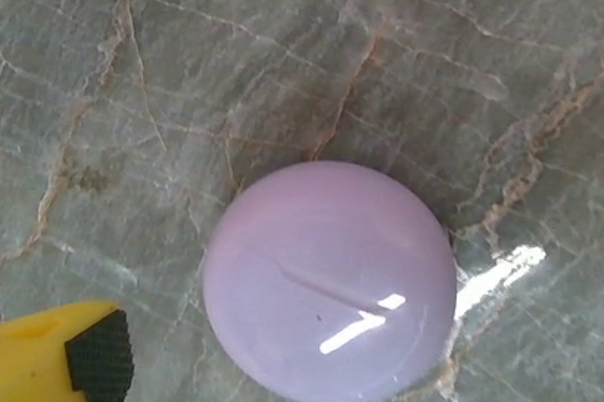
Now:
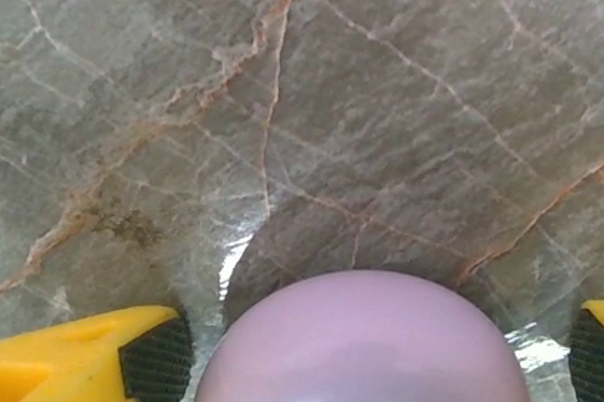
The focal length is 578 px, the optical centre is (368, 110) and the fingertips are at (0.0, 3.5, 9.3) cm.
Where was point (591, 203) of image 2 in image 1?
[376, 83]
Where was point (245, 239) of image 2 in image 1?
[157, 170]
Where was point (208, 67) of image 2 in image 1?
[98, 57]
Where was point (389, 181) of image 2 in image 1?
[231, 104]
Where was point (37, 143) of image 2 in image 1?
[22, 136]
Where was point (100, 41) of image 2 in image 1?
[37, 60]
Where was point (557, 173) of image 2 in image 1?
[340, 66]
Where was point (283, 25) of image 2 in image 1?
[130, 18]
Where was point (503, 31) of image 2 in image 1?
out of view
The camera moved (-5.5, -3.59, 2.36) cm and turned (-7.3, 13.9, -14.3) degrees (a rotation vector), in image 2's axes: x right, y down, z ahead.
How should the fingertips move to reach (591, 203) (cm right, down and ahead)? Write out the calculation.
Same point in image 1: (376, 83)
Lens distortion: small
Corrected for the turn = (376, 83) rotated by (7.3, -13.9, 14.3) degrees = (250, -8)
Shift in x = 250 − 591 = -341 px
Pixels from centre = 250 − 368 = -118 px
Depth = (focal length × move right − pixels from centre × move ahead) ÷ shift = (578 × (-5.5) − (-118) × 2.36) ÷ (-341) = (-3179 − (-278.48)) ÷ (-341) = -2900.52 ÷ (-341) = 8.5 cm
Right of the camera = (x − centre x) × depth ÷ focal length = (591 − 368) × 8.5 ÷ 578 = 3.3 cm
Down from the camera = (y − centre y) × depth ÷ focal length = (203 − 110) × 8.5 ÷ 578 = 1.4 cm
Offset = (right, down, depth) − fingertips = (3.3, 1.4, 8.5) − (0.0, 3.5, 9.3) = (3.3, -2.1, -0.8) cm
Between the fingers? no
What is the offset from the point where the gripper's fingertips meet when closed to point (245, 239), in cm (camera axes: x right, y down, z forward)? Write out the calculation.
Same point in image 1: (157, 170)
Lens distortion: small
Corrected for the turn = (157, 170) rotated by (7.3, -13.9, 14.3) degrees = (-20, 19)
Shift in x = -20 − 245 = -265 px
Pixels from centre = -20 − 368 = -388 px
Depth = (focal length × move right − pixels from centre × move ahead) ÷ shift = (578 × (-5.5) − (-388) × 2.36) ÷ (-265) = (-3179 − (-915.68)) ÷ (-265) = -2263.32 ÷ (-265) = 8.5 cm
Right of the camera = (x − centre x) × depth ÷ focal length = (245 − 368) × 8.5 ÷ 578 = -1.8 cm
Down from the camera = (y − centre y) × depth ÷ focal length = (239 − 110) × 8.5 ÷ 578 = 1.9 cm
Offset = (right, down, depth) − fingertips = (-1.8, 1.9, 8.5) − (0.0, 3.5, 9.3) = (-1.8, -1.6, -0.8) cm
Between the fingers? maybe
